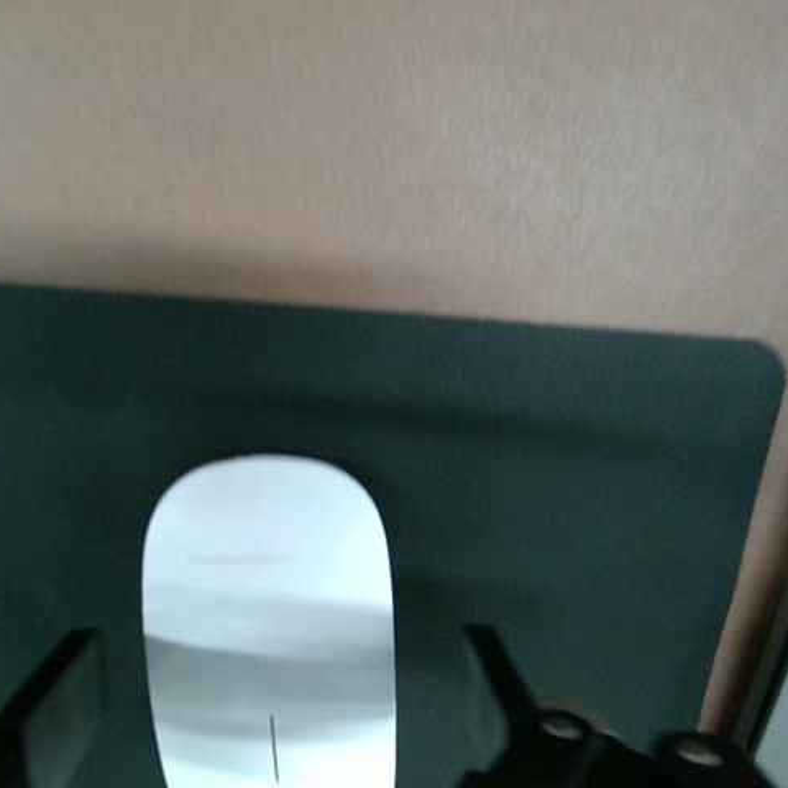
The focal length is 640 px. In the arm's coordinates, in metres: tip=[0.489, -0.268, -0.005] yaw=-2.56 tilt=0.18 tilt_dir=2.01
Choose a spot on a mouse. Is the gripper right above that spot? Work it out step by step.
Mouse: pixel (268, 611)
Where the gripper would land: (285, 641)
Offset right in the image ≈ -0.002 m
Offset up in the image ≈ 0.018 m
Image right, in the arm's axes = (cos(yaw), sin(yaw)) = (cos(-2.56), sin(-2.56)) = (-0.836, -0.549)
Image up, in the arm's axes = (-sin(yaw), cos(yaw)) = (0.549, -0.836)
Move = offset right · image right + offset up · image up = -0.002 · (-0.836, -0.549) + 0.018 · (0.549, -0.836) = (0.012, -0.014) m
Target = tip + move = (0.489, -0.268) + (0.012, -0.014) = (0.501, -0.282) m
Length of the move = √(0.012² + (-0.014)²) = 0.018 m
Lined up (within 0.02 m)? 0.018 < 0.02, so yes
